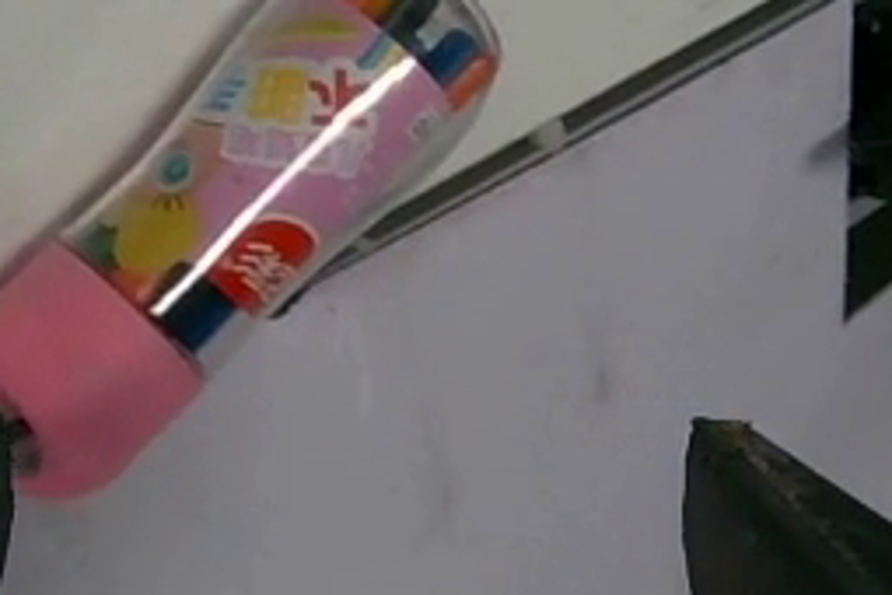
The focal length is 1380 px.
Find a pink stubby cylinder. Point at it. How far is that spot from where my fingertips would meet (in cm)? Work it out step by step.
Where the fingertips would meet: pixel (340, 448), depth: about 14.9 cm
Pink stubby cylinder: pixel (351, 85), depth: about 27.1 cm
Forward = object depth - fingertip depth = 27.1 - 14.9 = 12.2 cm
Right of the fingertips: about -0.2 cm
Down from the fingertips: about -5.8 cm
Distance = sqrt(forward^2 + right^2 + down^2) = sqrt(12.2^2 + (-0.2)^2 + (-5.8)^2) = 13.5 cm
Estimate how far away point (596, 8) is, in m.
0.365
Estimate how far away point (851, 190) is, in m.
0.467
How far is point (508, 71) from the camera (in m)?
0.353
